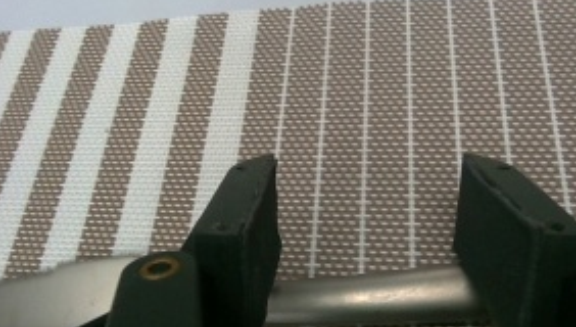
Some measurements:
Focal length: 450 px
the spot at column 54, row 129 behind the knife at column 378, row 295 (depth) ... 2.3 inches.
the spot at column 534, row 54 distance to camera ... 5.0 inches.
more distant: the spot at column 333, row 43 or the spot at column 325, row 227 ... The spot at column 333, row 43.
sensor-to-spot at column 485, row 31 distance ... 5.3 inches.
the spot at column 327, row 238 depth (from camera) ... 4.7 inches.
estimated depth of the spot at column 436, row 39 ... 5.4 inches.
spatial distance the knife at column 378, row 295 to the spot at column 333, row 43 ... 3.3 inches.
